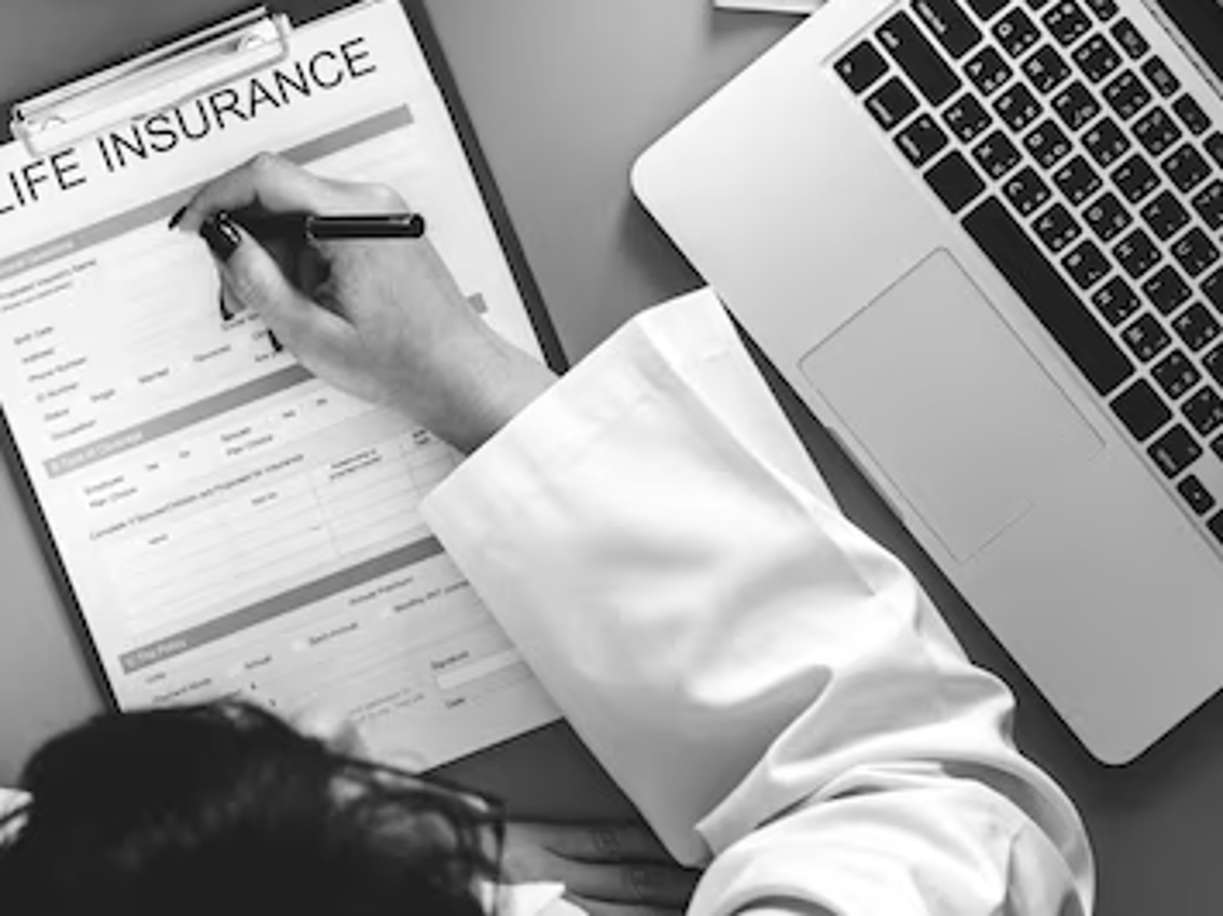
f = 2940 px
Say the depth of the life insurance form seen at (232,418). About 118.6 cm.
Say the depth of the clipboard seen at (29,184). About 118.9 cm.
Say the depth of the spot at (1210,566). About 114.3 cm.
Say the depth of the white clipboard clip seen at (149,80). About 118.5 cm.
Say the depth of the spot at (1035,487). About 115.3 cm.
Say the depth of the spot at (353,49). About 118.8 cm.
